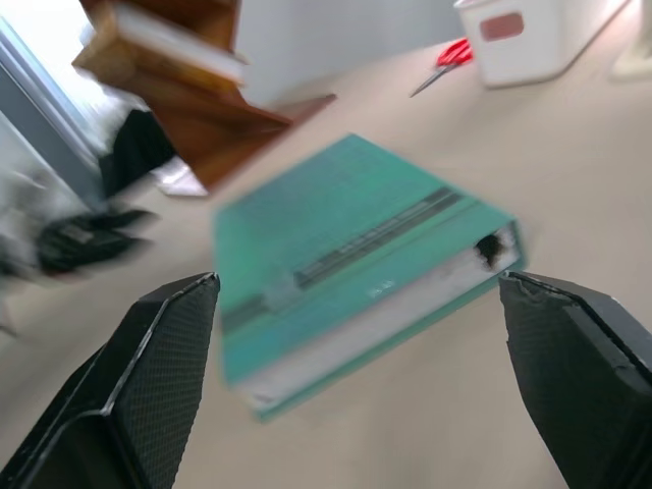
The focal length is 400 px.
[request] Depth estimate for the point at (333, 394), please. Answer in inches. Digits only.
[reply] 7.4
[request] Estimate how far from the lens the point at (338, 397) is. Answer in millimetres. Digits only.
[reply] 185
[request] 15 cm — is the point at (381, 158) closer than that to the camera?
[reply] No.
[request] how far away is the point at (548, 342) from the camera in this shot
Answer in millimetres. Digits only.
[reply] 77
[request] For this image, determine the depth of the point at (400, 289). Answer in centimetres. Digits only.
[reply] 17.7
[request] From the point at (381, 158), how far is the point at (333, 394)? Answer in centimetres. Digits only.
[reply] 17.7
